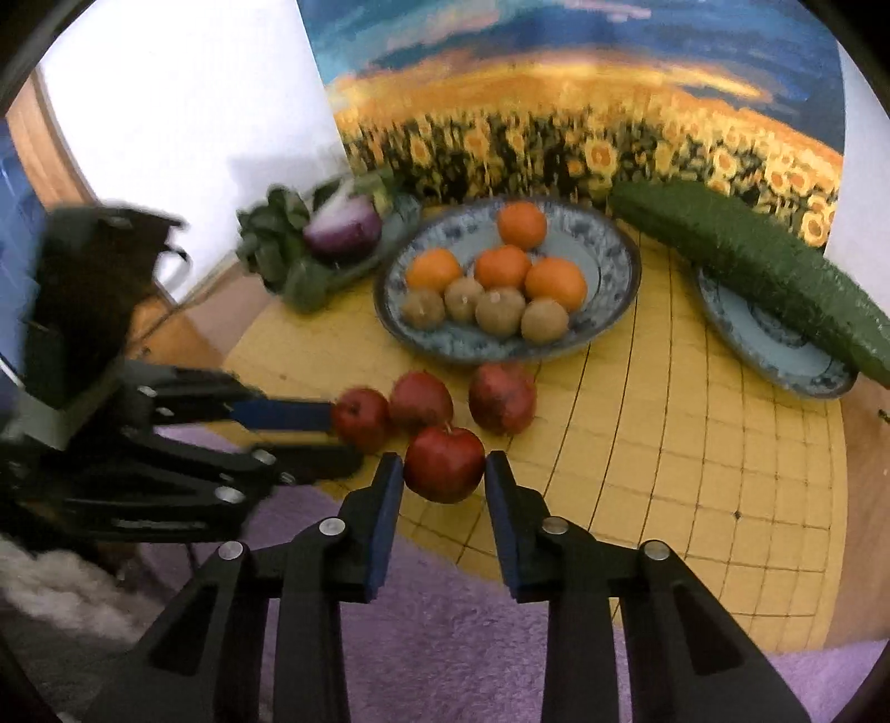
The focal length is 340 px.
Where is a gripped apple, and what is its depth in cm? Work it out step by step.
Position in the image: (445, 465)
Endpoints: (430, 500), (458, 427)
Size in pixels = sqrt((458 - 430)^2 + (500 - 427)^2) = 78 px
Actual size: about 2.9 cm
Depth = focal length * actual size / size in pixels = 340 * 2.9 / 78 = 12.6 cm
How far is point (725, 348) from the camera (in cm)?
14.8
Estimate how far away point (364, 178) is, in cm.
29.3
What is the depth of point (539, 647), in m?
0.093
